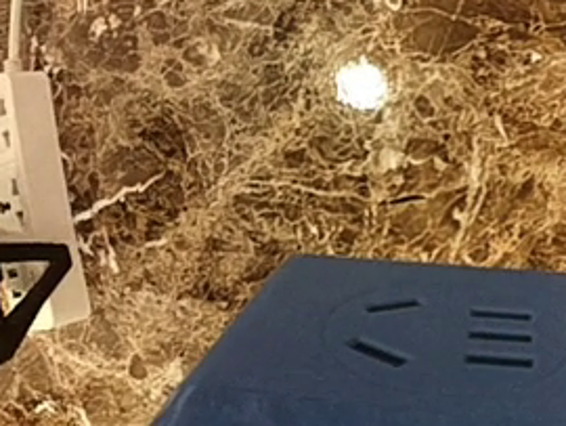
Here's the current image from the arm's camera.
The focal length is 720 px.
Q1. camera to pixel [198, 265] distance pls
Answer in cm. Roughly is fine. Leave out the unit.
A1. 38

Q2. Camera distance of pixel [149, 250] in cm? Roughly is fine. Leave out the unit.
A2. 40

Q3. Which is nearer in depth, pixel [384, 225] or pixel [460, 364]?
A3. pixel [460, 364]

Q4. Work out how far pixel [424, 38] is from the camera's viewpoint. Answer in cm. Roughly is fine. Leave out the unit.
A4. 29

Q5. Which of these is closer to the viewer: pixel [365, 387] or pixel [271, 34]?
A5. pixel [365, 387]

